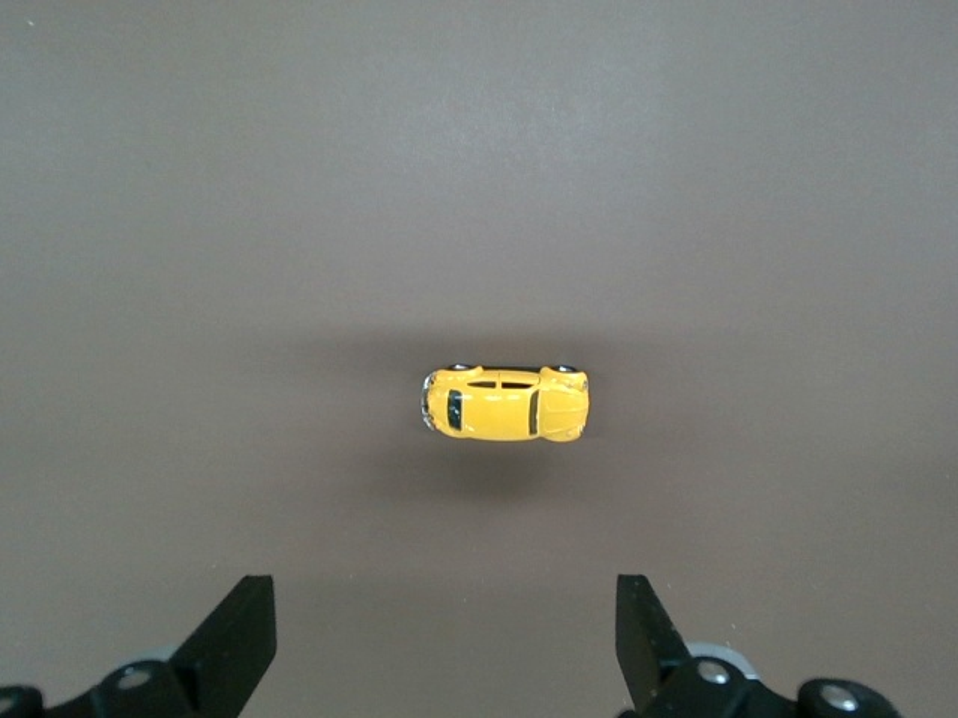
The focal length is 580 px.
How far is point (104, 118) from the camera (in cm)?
35.9
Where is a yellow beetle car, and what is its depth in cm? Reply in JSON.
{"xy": [470, 403], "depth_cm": 36.5}
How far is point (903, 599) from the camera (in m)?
0.424
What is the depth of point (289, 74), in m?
0.351
